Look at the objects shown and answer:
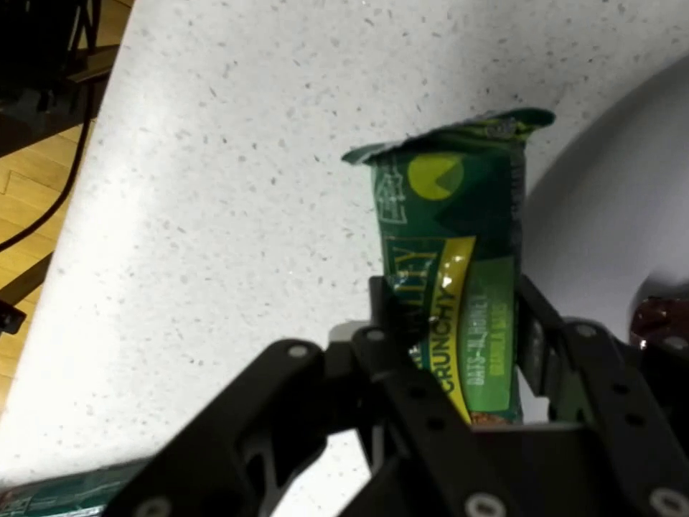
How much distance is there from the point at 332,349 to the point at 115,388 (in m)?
0.175

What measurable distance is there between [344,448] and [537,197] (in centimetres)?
16.2

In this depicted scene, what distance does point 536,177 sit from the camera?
8.68 inches

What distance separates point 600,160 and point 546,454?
6.41 inches

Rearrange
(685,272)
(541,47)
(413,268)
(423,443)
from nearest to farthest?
(423,443), (413,268), (541,47), (685,272)

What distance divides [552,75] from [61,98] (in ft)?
1.104

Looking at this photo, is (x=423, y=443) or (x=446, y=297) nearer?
(x=423, y=443)

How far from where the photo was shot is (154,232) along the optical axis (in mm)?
229

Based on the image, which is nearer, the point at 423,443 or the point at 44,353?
the point at 423,443

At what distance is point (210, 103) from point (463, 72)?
0.100m

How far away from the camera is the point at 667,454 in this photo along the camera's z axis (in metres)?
0.080

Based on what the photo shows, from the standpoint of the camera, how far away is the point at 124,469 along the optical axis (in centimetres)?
27.9

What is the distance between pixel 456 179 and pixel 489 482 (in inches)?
3.26

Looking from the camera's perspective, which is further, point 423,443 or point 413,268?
point 413,268

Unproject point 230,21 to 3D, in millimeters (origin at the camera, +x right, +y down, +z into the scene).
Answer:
(-42, -88, 196)

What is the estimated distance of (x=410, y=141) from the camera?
140 mm

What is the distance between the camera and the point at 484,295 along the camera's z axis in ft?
0.486

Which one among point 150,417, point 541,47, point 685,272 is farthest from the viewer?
point 150,417

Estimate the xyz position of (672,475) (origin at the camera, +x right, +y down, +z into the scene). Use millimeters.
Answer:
(47, 31, 75)

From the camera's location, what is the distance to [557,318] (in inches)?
5.38

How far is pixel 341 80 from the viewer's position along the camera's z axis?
0.204m

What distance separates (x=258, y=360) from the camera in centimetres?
11.8

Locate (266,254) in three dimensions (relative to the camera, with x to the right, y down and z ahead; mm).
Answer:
(-34, -2, 234)
